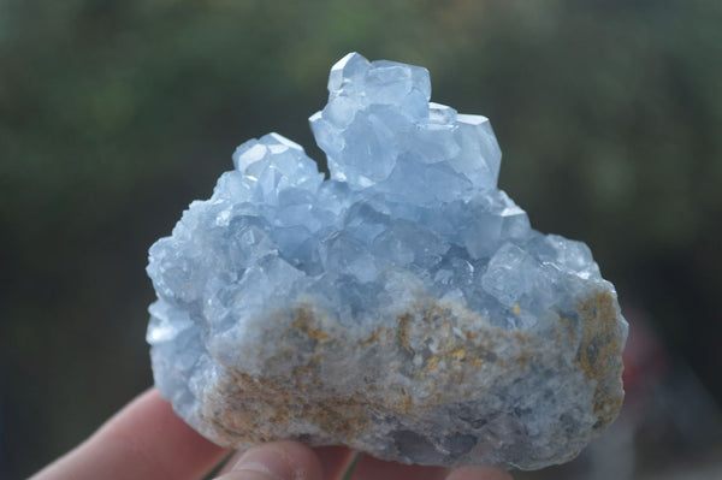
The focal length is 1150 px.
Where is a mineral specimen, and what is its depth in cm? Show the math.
Position in the image: (383, 295)
Edges: (159, 241), (617, 356)
Size in pixels = sqrt((617 - 159)**2 + (356 - 241)**2) = 472 px
Actual size ~ 8.9 cm
Distance = focal length * actual size / size in pixels = 1150 * 8.9 / 472 = 21.7 cm
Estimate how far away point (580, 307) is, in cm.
21.2
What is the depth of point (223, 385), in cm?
22.0
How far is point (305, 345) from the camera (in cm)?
20.8
